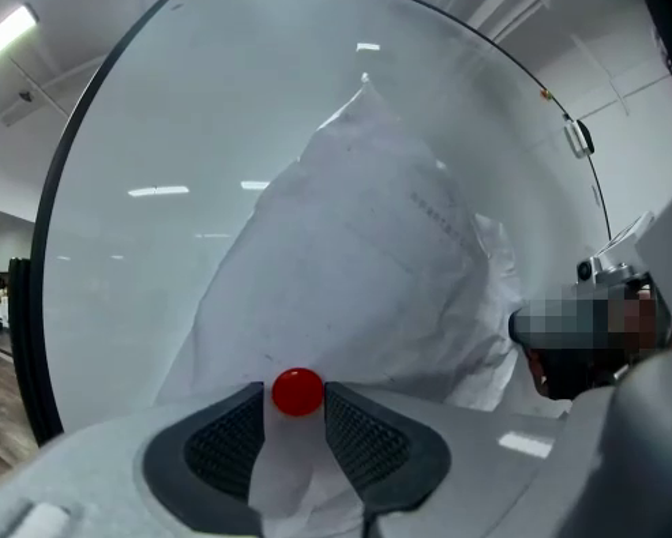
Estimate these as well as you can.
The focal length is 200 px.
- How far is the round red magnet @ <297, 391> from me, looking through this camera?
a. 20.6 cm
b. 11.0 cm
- b
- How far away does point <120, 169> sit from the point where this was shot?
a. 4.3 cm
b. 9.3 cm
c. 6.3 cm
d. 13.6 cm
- b
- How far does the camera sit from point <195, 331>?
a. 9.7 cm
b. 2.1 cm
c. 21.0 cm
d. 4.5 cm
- a
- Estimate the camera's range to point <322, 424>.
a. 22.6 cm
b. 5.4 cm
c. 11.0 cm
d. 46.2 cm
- c
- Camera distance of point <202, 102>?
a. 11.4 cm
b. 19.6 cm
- a
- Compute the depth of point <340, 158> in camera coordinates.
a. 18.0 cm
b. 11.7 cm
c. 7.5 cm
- b
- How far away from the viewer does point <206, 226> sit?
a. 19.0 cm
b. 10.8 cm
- b
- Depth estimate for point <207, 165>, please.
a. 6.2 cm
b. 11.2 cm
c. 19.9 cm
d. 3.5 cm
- b
